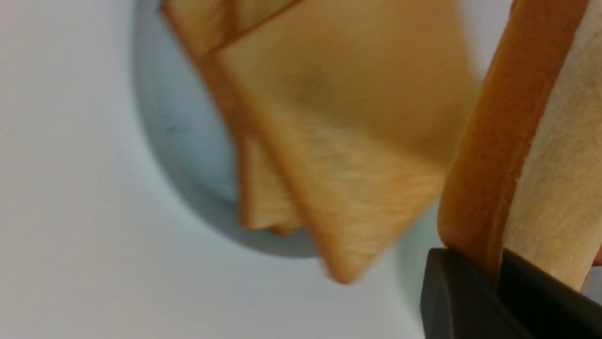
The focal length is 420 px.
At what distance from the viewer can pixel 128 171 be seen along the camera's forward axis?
0.173m

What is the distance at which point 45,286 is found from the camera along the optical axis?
0.532 feet

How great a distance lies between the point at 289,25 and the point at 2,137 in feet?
0.362

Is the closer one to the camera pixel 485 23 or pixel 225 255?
pixel 225 255

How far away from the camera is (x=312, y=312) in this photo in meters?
0.235

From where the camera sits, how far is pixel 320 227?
17.9 cm

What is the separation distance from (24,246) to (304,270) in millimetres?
128

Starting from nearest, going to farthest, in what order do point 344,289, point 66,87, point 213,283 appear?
point 66,87 < point 213,283 < point 344,289

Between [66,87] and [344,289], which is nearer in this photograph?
[66,87]

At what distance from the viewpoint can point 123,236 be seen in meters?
0.175

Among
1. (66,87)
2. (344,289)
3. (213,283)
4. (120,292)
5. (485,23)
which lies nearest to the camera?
(66,87)

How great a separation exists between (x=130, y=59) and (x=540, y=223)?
0.155m

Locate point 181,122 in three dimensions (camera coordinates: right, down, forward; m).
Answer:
(-0.052, -0.022, 0.181)

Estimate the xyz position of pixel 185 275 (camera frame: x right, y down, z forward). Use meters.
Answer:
(-0.053, 0.045, 0.192)

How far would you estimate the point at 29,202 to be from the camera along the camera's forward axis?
6.13 inches

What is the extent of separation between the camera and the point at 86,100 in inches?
6.34

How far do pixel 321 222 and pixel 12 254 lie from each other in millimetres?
116

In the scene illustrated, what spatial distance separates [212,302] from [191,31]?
0.398 feet

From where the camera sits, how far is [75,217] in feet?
0.540

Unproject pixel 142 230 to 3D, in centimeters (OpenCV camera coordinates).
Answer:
(-6.8, 2.3, 17.9)

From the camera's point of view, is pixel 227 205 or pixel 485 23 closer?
pixel 227 205

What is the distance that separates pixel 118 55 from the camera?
0.540 feet

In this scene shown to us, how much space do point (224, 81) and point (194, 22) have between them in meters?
0.024
